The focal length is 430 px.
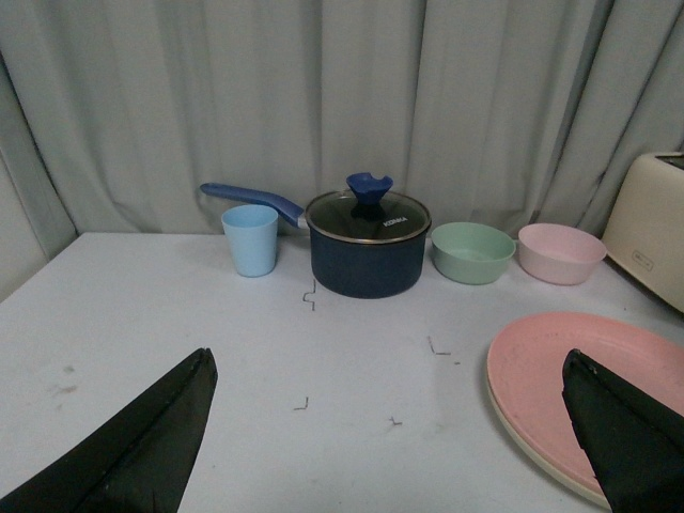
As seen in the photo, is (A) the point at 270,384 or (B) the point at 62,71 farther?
(B) the point at 62,71

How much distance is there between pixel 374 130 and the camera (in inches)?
23.85

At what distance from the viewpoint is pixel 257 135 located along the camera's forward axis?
612mm

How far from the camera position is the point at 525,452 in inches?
14.47

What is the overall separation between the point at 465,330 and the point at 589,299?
0.660 feet

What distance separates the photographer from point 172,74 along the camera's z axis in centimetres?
56.2

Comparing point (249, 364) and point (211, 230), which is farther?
point (211, 230)

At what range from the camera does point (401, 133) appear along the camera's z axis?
610 mm

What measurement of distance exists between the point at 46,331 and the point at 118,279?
12.3 cm

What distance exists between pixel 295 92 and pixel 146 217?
334mm

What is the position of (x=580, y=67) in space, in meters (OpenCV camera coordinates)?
(0.326, -0.266, 0.576)

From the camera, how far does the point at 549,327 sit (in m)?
0.490

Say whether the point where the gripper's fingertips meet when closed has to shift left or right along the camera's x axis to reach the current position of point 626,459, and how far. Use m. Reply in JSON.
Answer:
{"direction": "right", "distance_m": 0.046}

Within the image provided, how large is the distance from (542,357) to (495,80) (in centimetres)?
36.3

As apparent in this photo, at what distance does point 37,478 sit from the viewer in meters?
0.062

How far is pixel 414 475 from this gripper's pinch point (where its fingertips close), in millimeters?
299

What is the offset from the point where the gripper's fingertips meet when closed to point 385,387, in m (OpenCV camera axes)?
(0.036, 0.106, 0.336)

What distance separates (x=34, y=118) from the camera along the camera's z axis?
597 mm

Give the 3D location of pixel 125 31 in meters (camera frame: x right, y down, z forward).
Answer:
(-0.270, -0.289, 0.528)

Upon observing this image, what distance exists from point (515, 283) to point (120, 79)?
2.027 ft

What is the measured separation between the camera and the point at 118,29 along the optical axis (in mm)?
527

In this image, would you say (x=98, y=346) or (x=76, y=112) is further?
(x=76, y=112)

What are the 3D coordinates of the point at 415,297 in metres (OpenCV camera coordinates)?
(0.100, 0.047, 0.581)

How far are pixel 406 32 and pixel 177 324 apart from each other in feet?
1.519

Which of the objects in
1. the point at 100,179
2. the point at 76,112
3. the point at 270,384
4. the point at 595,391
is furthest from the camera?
the point at 100,179

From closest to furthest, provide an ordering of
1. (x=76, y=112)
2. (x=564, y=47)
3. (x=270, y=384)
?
(x=270, y=384) < (x=564, y=47) < (x=76, y=112)

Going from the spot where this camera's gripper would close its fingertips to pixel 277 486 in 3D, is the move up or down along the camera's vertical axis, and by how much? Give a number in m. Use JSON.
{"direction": "down", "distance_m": 0.160}
